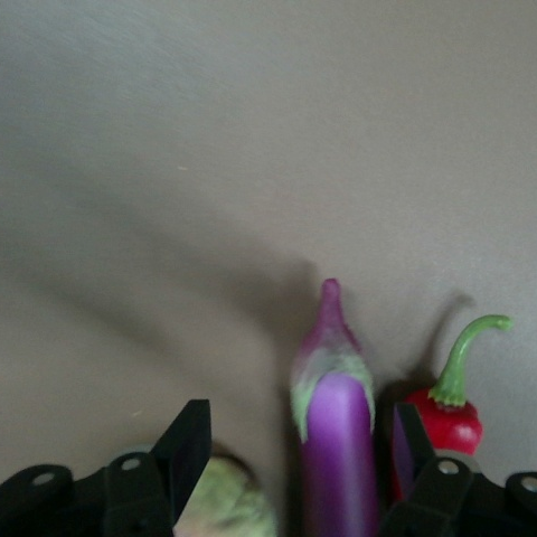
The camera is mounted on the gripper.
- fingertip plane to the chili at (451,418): 3 centimeters
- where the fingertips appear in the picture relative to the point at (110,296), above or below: below
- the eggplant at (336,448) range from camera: 18 centimeters
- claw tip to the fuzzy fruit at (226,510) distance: 7 centimeters
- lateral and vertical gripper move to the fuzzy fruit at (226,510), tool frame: left by 4 centimeters, then down by 5 centimeters
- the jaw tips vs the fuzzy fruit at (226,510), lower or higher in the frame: higher
